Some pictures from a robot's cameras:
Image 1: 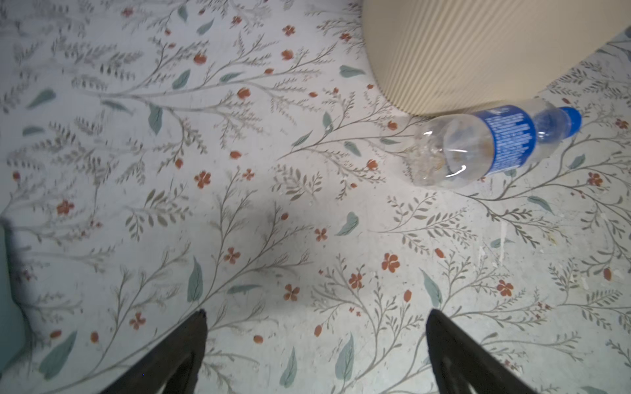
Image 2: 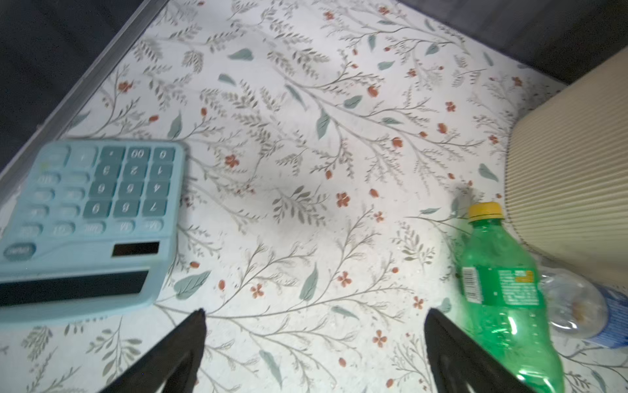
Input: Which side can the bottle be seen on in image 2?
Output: right
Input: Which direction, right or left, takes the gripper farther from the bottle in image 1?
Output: left
